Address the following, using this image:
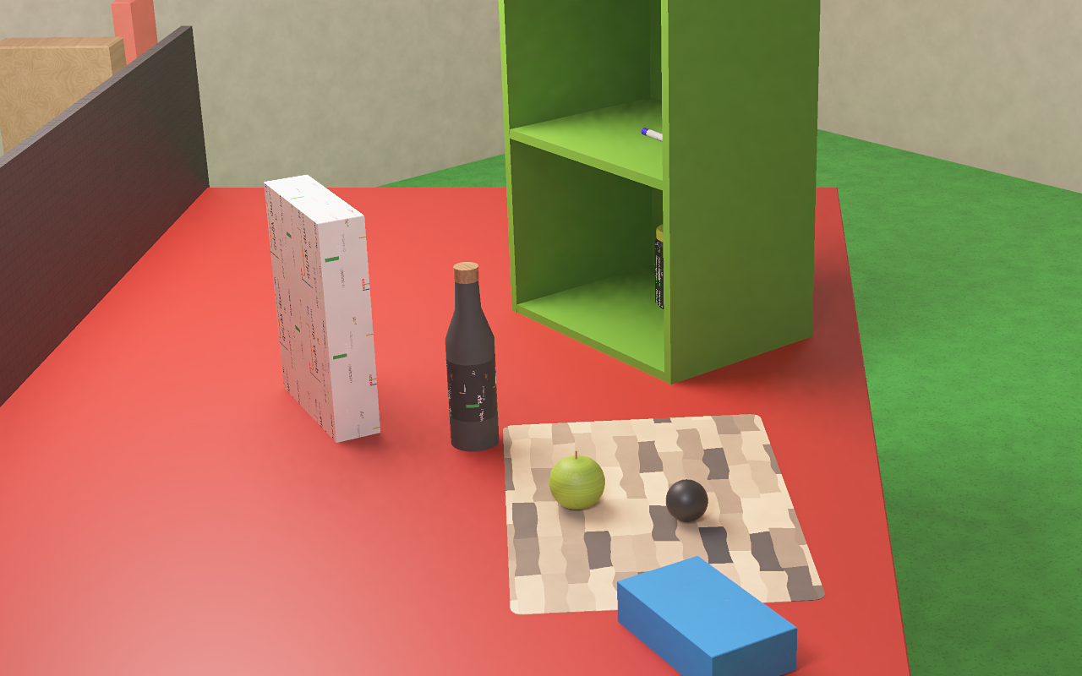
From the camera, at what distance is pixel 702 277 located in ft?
7.669

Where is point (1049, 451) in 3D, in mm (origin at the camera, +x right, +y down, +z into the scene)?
(1075, 240, 3773)

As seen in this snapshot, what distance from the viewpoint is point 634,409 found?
2289mm

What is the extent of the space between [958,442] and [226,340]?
1863 millimetres

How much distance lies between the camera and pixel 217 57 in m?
5.226

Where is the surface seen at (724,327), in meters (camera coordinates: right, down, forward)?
(0.245, -0.014, 2.387)

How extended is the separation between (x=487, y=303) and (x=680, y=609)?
1.006 m

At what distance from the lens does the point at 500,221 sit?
302.3 cm

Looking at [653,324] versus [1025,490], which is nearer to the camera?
[653,324]

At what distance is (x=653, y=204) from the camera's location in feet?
8.914

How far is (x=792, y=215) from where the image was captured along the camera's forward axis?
2405 millimetres

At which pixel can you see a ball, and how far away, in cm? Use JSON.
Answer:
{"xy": [686, 500], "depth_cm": 197.1}

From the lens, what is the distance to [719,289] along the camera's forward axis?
2.362m

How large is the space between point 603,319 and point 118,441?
708mm

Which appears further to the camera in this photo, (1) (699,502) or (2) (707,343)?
(2) (707,343)

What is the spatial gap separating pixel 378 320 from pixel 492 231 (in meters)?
0.427

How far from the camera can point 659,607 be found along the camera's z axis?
1736mm

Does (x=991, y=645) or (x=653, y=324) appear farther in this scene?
(x=991, y=645)
